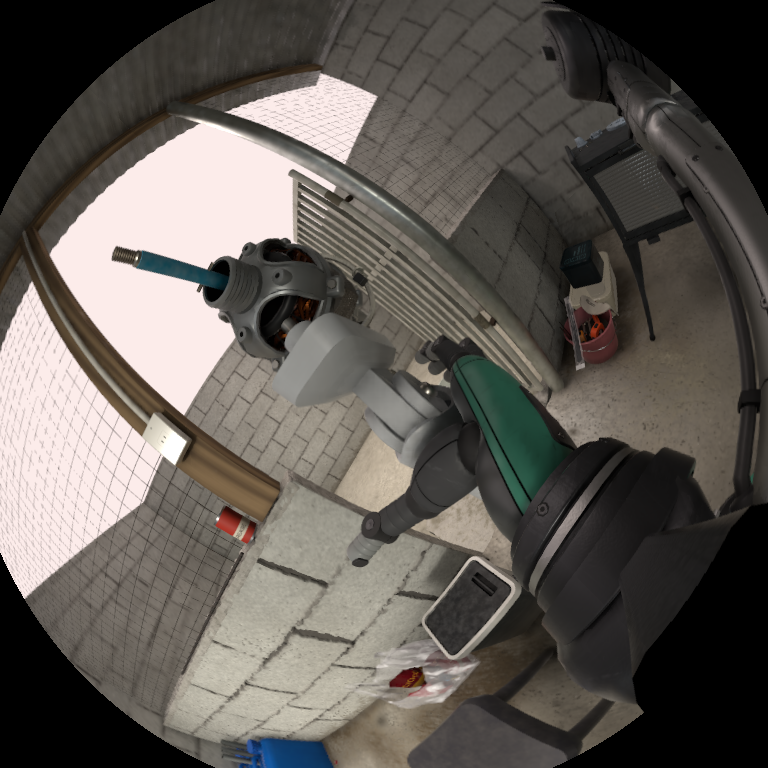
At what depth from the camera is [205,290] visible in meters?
0.115

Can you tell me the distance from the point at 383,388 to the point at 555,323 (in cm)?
132.5

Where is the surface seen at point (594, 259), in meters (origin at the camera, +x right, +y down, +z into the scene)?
(0.995, -0.589, 0.796)

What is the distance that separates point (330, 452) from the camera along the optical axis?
3013 mm

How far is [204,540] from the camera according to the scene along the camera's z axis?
218.7 centimetres

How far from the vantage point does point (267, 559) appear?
1.563ft

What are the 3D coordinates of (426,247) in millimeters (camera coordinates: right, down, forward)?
(145, -467, 770)

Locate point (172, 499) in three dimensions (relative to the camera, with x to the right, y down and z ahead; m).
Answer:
(-2.597, 1.418, 2.100)

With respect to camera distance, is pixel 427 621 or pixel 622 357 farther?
pixel 622 357

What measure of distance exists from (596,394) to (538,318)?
441mm

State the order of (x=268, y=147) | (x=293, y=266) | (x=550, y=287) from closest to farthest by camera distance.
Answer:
1. (x=293, y=266)
2. (x=268, y=147)
3. (x=550, y=287)

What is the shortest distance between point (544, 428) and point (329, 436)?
3110mm

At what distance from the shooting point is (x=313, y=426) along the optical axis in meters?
2.964

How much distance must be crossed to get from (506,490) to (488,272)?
1023 millimetres

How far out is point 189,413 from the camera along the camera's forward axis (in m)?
2.352

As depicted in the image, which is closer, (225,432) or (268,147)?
(268,147)

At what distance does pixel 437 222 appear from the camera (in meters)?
1.932

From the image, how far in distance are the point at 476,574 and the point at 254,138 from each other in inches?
62.76

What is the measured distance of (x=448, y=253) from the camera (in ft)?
2.494

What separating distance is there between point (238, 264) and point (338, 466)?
316.1 centimetres

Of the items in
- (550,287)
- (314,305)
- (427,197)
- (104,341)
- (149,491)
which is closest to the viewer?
(314,305)

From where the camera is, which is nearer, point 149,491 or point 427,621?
point 427,621

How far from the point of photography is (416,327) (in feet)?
4.382
